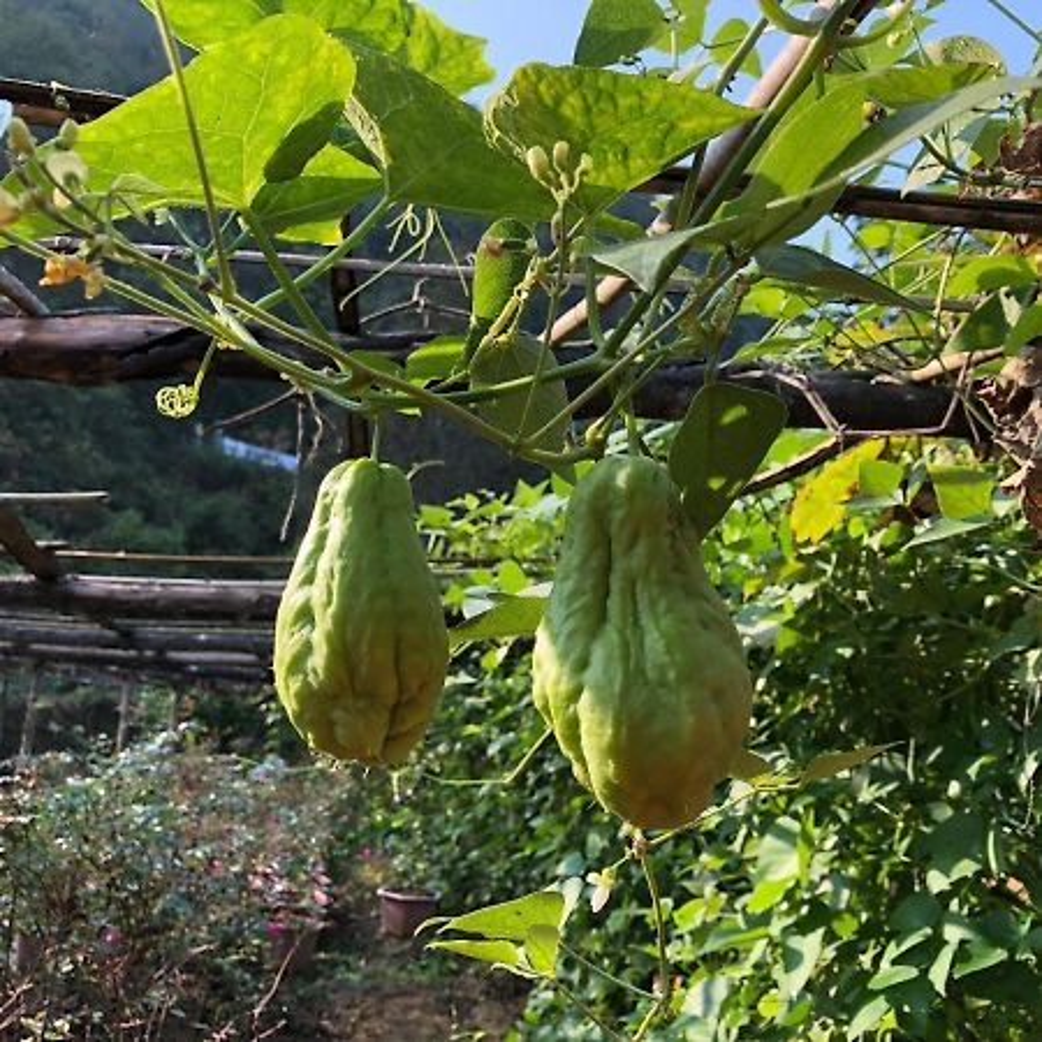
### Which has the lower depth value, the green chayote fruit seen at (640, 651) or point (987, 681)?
The green chayote fruit seen at (640, 651) is the nearer one.

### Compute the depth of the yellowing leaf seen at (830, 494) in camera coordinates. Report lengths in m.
It's 1.682 metres away.

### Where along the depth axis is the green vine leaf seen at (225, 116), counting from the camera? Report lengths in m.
Approximately 0.786 metres.

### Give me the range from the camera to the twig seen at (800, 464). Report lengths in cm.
165.1 centimetres.

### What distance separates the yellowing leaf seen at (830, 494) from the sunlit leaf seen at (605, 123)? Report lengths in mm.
I'd say 967 millimetres.

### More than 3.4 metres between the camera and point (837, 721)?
No.

